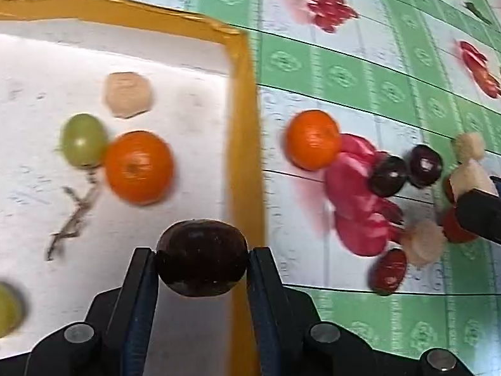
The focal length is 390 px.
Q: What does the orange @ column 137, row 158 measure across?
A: It measures about 3.3cm.
